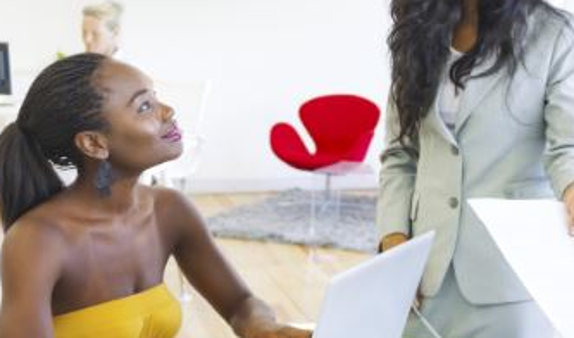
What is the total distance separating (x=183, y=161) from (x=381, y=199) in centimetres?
438

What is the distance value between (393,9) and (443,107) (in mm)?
227

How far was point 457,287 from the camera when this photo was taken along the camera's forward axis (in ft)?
6.99

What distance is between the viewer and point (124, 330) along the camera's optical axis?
76.9 inches

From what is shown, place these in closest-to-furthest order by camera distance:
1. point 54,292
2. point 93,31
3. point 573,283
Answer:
point 573,283 → point 54,292 → point 93,31

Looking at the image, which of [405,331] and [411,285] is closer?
[411,285]

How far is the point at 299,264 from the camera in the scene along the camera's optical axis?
6321mm

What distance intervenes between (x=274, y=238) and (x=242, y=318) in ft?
16.2

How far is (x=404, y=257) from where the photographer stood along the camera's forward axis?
1.68 m

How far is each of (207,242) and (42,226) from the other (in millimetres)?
439

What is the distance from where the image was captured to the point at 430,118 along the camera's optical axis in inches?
85.2

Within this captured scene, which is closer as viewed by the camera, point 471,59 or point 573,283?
point 573,283

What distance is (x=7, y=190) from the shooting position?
200cm

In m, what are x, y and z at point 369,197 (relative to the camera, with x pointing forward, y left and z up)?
(8.64, -0.68, -0.23)

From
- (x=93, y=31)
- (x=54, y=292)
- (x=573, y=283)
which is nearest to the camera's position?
(x=573, y=283)

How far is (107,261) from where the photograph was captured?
1979 mm

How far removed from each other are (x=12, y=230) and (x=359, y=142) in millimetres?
5507

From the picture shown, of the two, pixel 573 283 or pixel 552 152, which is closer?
pixel 573 283

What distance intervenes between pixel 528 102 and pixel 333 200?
6.28m

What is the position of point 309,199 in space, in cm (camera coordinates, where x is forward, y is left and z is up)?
(861, -19, -24)

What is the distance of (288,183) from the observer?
9.04 m

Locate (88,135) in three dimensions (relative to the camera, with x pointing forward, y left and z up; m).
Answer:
(1.99, 0.36, 0.06)

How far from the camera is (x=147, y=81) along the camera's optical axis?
6.86 ft
